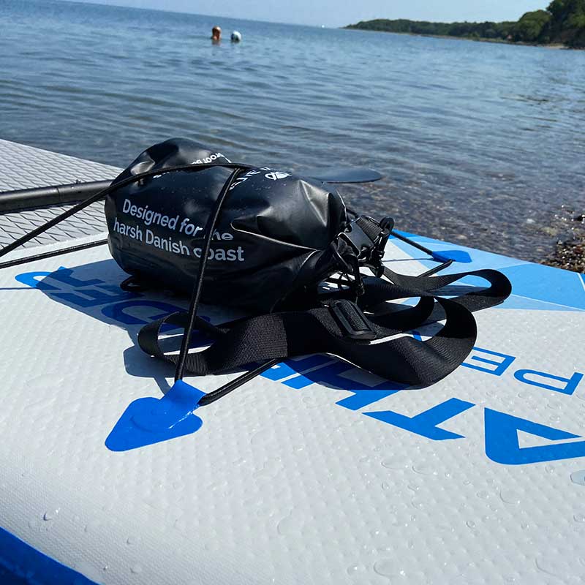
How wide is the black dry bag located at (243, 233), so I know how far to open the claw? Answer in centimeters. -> 14.7
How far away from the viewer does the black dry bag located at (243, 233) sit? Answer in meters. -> 1.070
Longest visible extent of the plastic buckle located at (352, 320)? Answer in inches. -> 2.1
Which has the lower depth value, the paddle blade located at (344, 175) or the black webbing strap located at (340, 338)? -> black webbing strap
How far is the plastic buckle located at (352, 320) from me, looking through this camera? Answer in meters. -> 1.054
